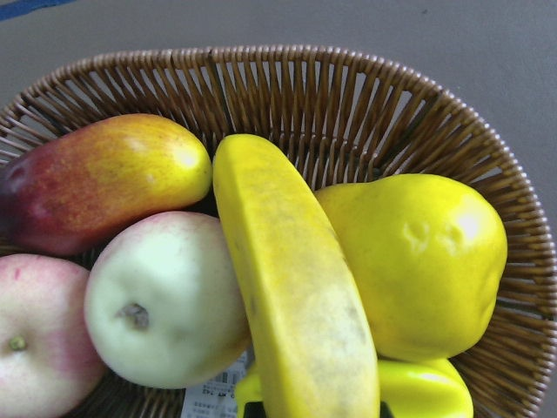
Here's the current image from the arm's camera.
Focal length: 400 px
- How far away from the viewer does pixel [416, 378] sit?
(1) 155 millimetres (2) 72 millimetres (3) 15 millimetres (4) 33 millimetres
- (1) 155 millimetres
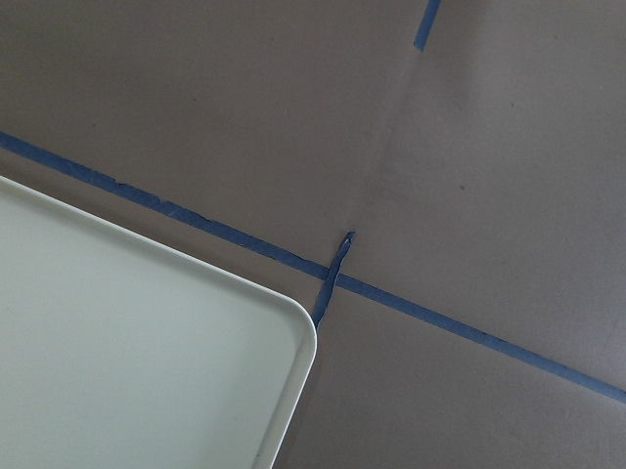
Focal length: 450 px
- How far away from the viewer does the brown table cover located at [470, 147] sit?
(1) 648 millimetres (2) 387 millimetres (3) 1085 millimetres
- (2) 387 millimetres
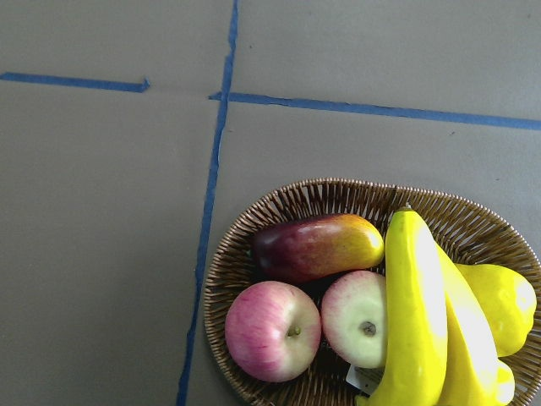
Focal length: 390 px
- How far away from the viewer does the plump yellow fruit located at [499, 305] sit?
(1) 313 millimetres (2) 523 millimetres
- (1) 313 millimetres
